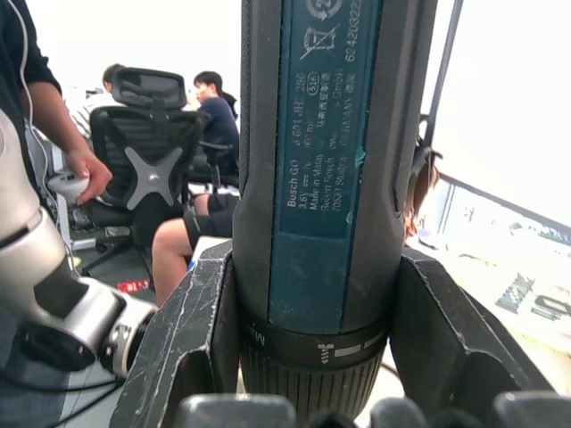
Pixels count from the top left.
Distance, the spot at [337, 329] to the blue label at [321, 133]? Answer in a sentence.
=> My estimate is 40 mm.
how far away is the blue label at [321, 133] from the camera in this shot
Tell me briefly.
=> Estimated at 61 mm.
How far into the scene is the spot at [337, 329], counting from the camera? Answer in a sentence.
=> It's 73 mm away.
